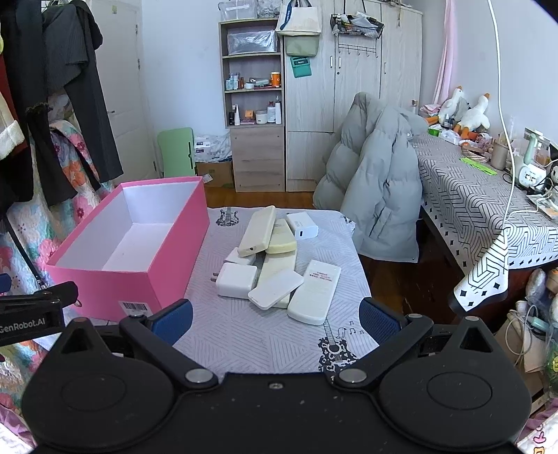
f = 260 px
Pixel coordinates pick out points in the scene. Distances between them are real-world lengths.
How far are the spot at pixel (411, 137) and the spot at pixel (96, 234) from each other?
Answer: About 1023 millimeters
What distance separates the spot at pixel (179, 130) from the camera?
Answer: About 2256 millimeters
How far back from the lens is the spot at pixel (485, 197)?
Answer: About 533 millimeters
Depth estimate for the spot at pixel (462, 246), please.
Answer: About 608 millimeters
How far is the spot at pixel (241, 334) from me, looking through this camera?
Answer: About 331 millimeters
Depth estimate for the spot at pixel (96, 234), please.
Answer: About 419 millimeters
